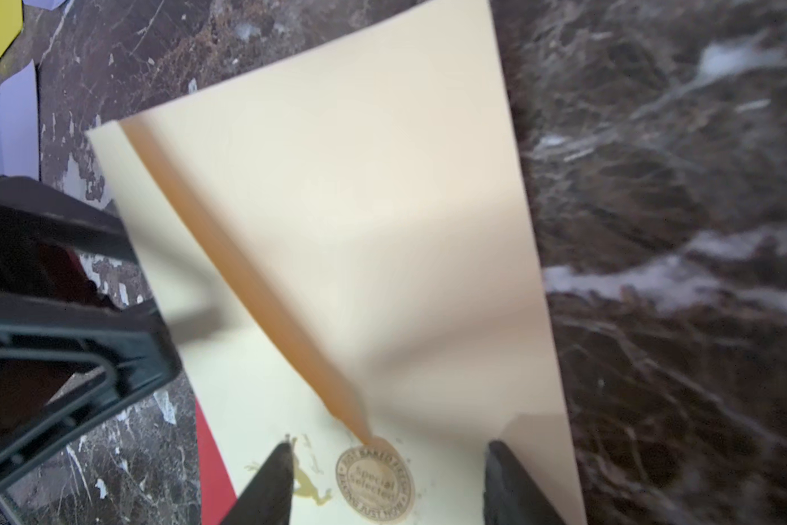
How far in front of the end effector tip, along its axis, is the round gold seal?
0.4 in

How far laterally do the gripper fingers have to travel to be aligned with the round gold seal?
0.2 in to the left

